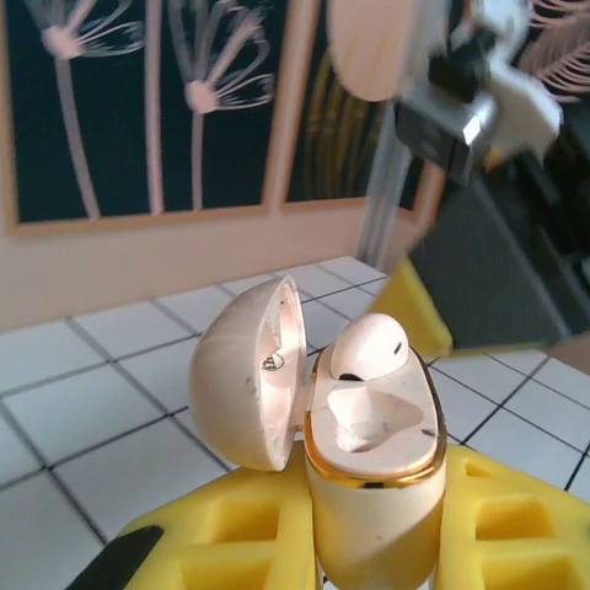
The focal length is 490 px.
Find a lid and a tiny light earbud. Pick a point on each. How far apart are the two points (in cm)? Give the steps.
Lid: pixel (247, 371), depth: about 6.7 cm
Tiny light earbud: pixel (370, 349), depth: about 9.1 cm
Difference across the image: about 1.7 cm
Depth difference = 9.1 - 6.7 = 2.4 cm
Total distance = sqrt(difference across the image^2 + depth difference^2) = sqrt(1.7^2 + 2.4^2) = 2.9 cm
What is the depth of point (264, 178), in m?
0.677
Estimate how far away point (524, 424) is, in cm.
54.1
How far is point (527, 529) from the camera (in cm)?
6.9
